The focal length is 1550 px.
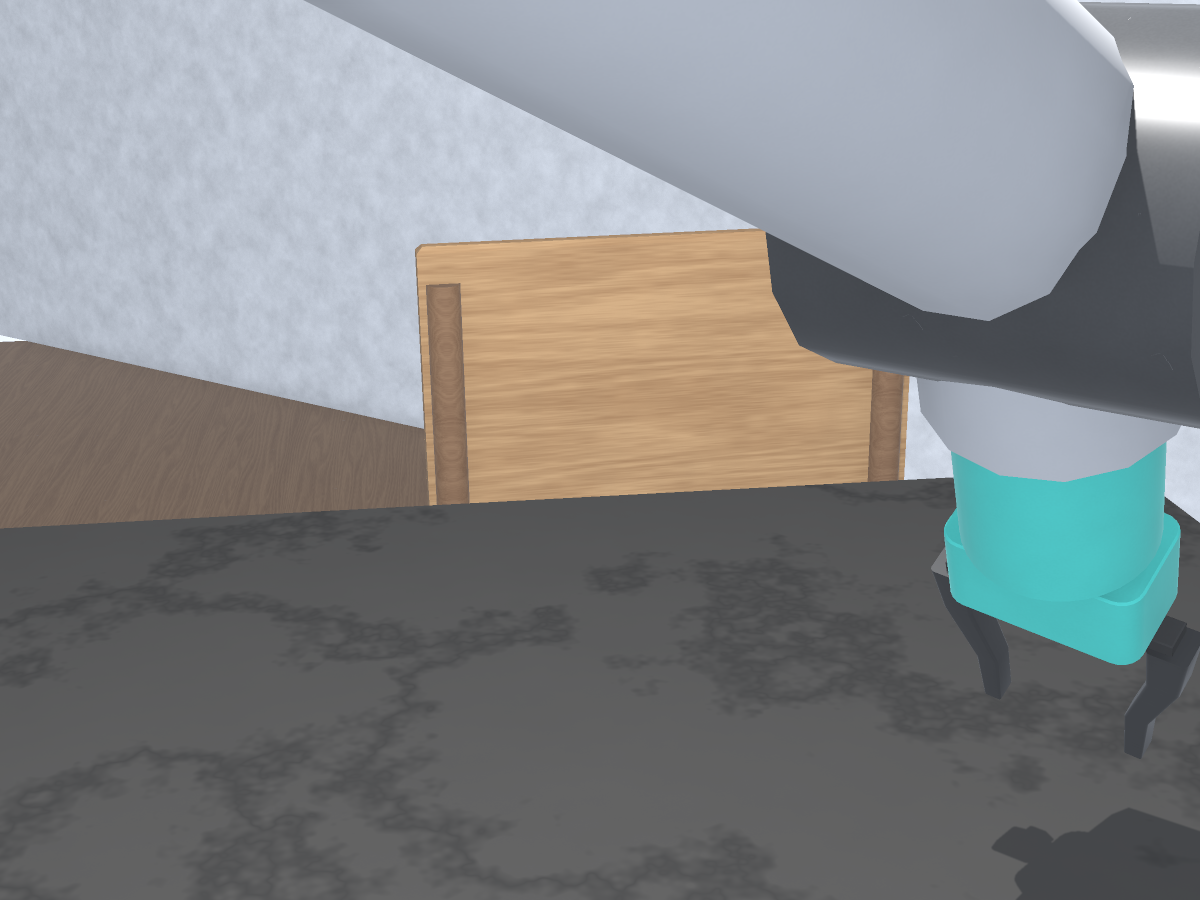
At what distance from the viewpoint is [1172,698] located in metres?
0.548

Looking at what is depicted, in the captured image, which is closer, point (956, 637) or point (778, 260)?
point (778, 260)

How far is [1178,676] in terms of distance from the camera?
1.754 feet

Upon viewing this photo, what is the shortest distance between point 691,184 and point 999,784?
1.583 feet

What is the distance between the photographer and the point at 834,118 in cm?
28.9

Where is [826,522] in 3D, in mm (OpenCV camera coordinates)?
(150, 48, 1030)

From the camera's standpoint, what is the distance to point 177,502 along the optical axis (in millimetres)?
3122

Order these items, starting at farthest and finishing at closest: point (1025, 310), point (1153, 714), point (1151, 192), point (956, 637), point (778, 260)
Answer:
point (956, 637), point (1153, 714), point (778, 260), point (1025, 310), point (1151, 192)

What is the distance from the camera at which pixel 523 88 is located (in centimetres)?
26.6

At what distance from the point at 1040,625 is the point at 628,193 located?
258.1 cm

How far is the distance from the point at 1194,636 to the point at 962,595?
79 mm

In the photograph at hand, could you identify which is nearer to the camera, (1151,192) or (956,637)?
(1151,192)

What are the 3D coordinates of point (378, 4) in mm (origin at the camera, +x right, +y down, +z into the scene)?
(-33, -67, 235)

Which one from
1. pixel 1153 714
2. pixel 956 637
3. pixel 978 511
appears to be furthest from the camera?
pixel 956 637

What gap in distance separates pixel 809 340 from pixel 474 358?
84.5 cm

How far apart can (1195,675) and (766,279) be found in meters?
0.574

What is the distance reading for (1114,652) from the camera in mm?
523

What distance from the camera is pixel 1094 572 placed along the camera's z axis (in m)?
0.495

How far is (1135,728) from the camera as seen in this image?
57.8 centimetres

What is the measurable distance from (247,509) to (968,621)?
2.624 m

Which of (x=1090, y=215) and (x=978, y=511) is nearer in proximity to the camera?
(x=1090, y=215)

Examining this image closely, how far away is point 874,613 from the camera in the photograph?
35.22 inches

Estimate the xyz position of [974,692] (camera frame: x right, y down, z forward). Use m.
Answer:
(0.193, 0.125, 0.802)
